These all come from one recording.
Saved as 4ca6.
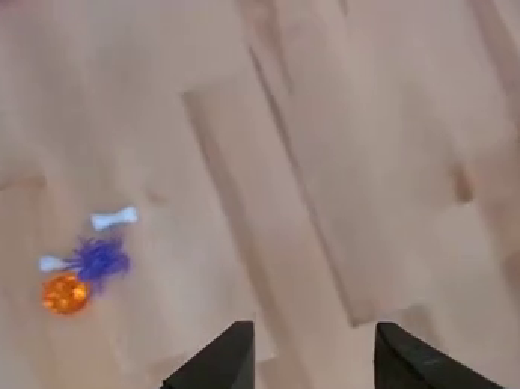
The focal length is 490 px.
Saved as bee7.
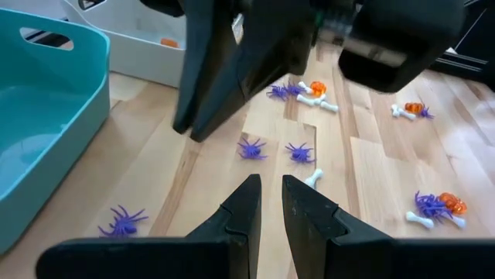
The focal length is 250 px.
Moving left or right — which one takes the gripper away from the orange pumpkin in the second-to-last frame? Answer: right
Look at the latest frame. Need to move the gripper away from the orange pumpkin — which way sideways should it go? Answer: left
